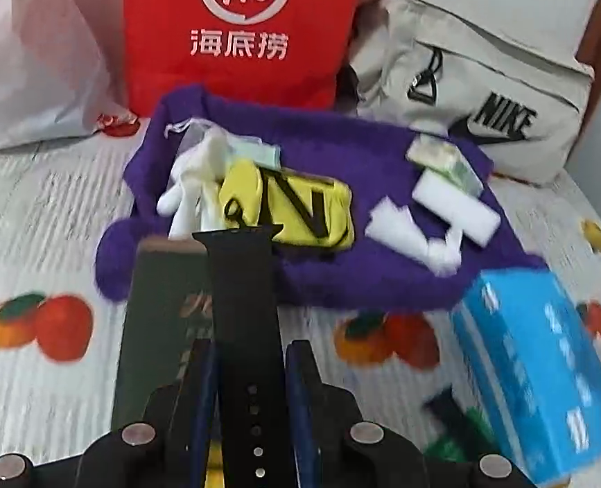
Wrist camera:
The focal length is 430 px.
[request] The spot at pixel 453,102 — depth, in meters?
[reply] 0.431 meters.
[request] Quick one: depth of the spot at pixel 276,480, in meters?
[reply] 0.100 meters.
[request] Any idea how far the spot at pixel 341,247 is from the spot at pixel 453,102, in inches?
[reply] 9.2 inches.
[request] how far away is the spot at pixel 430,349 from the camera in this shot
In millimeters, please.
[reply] 301 millimeters.
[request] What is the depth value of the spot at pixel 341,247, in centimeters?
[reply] 33.0 centimeters.
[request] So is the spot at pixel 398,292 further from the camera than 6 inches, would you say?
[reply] Yep.
